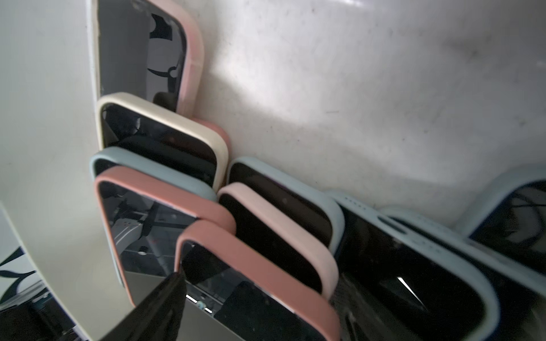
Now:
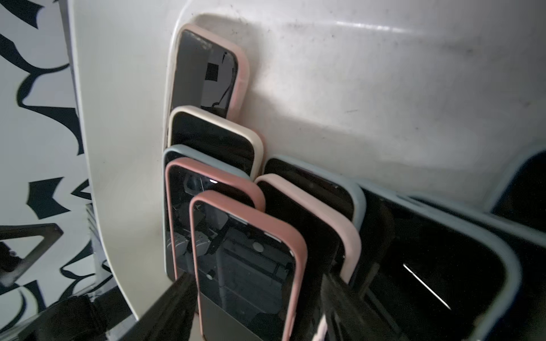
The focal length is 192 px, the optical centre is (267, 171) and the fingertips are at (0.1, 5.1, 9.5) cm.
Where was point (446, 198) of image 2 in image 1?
[425, 218]
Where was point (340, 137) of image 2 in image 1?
[317, 142]
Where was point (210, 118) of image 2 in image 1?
[153, 112]
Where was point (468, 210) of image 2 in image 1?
[450, 237]
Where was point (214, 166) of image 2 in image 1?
[163, 181]
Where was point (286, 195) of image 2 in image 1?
[257, 217]
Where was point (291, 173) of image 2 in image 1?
[261, 180]
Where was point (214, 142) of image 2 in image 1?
[163, 142]
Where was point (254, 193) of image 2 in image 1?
[222, 219]
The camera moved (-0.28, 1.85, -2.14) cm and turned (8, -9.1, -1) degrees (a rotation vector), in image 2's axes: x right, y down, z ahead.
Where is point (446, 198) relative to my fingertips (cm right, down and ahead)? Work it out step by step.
Same point in image 1: (425, 218)
Lens distortion: small
Corrected for the turn = (425, 218) rotated by (-8, 9.1, 1) degrees = (494, 262)
Parallax in y = 262 - 198 = 64 px
Pixels from centre = 262 - 171 = 91 px
Depth = (focal length * move down - pixels from centre * move ahead) / parallax = (192 * 1.85 - 91 * (-2.14)) / 64 = (355.2 - (-194.74)) / 64 = 549.94 / 64 = 8.6 cm
Right of the camera = (x - centre x) * depth / focal length = (446 - 267) * 8.6 / 192 = 8.0 cm
Down from the camera = (y - centre y) * depth / focal length = (198 - 171) * 8.6 / 192 = 1.2 cm
From the fingertips = (right, down, depth) - fingertips = (8.0, 1.2, 8.6) - (0.1, 5.1, 9.5) = (7.9, -3.9, -0.9) cm
Would closing now pinch that exact spot? no
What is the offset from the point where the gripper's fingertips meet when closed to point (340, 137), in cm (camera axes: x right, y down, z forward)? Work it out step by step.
Same point in image 1: (317, 142)
Lens distortion: small
Corrected for the turn = (317, 142) rotated by (-8, 9.1, 1) degrees = (351, 169)
Parallax in y = 169 - 137 = 32 px
Pixels from centre = 169 - 171 = -2 px
Depth = (focal length * move down - pixels from centre * move ahead) / parallax = (192 * 1.85 - (-2) * (-2.14)) / 32 = (355.2 - 4.28) / 32 = 350.92 / 32 = 11.0 cm
Right of the camera = (x - centre x) * depth / focal length = (340 - 267) * 11.0 / 192 = 4.2 cm
Down from the camera = (y - centre y) * depth / focal length = (137 - 171) * 11.0 / 192 = -1.9 cm
From the fingertips = (right, down, depth) - fingertips = (4.2, -1.9, 11.0) - (0.1, 5.1, 9.5) = (4.1, -7.0, 1.5) cm
Would closing now pinch that exact spot? no
